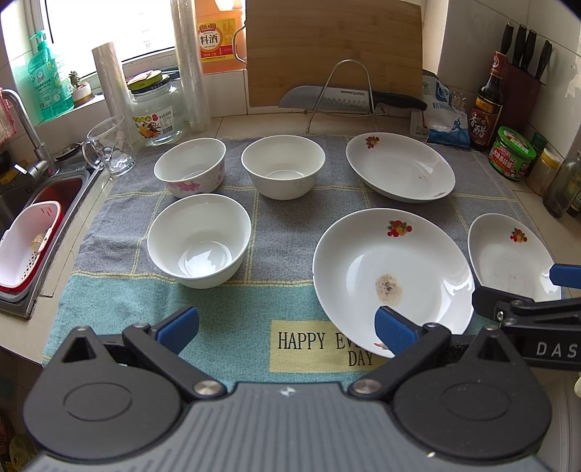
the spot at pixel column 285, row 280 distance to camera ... 292 millimeters
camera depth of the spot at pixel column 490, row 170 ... 433 millimeters
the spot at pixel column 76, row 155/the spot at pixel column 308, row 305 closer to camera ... the spot at pixel column 308, row 305
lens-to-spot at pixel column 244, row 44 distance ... 435 millimeters
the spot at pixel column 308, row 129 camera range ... 485 millimeters
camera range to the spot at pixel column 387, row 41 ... 392 millimeters
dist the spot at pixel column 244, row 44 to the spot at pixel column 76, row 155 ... 495 millimeters
